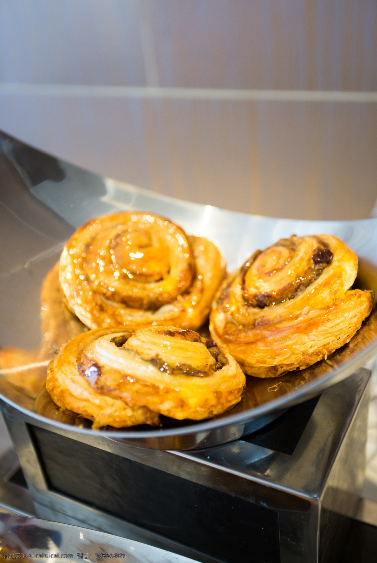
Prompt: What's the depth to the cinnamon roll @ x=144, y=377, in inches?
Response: 12.4 inches

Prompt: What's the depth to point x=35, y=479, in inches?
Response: 15.9 inches

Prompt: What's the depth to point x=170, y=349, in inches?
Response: 12.9 inches

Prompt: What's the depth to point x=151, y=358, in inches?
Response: 12.7 inches

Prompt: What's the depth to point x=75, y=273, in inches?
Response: 16.4 inches

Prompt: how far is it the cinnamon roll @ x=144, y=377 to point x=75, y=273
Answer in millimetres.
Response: 127 millimetres

